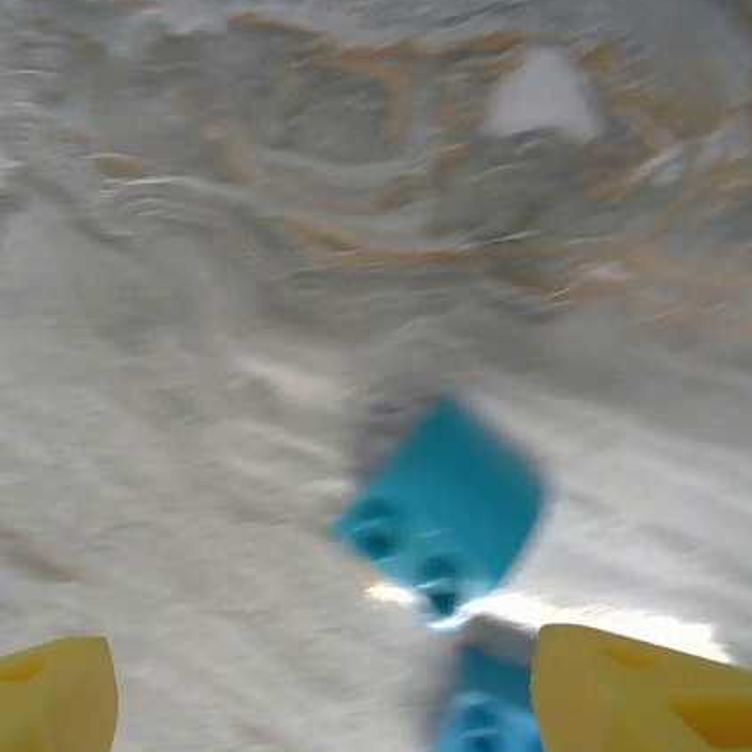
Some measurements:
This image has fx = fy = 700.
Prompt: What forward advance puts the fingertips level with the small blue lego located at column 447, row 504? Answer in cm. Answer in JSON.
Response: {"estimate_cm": 4.6}

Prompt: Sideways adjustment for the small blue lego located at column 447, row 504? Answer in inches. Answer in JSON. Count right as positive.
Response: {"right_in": 1.0}

